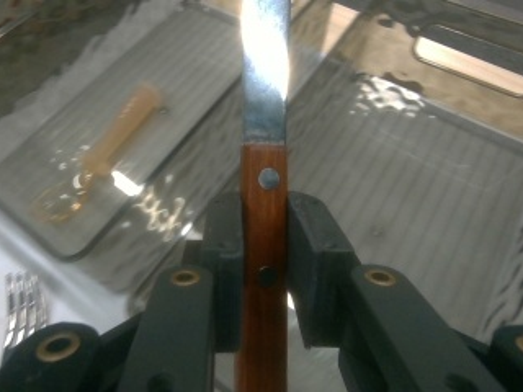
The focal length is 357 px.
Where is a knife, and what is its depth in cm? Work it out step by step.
Position in the image: (263, 154)
Opposite edges: (239, 195), (286, 196)
Size in the image = √((286 - 239)² + (196 - 195)²) = 47 px
Actual size ≈ 1.1 cm
Distance from the camera = focal length × actual size / size in the image = 357 × 1.1 / 47 = 8.4 cm
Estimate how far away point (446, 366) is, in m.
0.047
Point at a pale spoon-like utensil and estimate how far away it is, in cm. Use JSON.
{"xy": [101, 151], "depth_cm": 25.6}
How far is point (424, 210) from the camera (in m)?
0.239
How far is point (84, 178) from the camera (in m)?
0.256
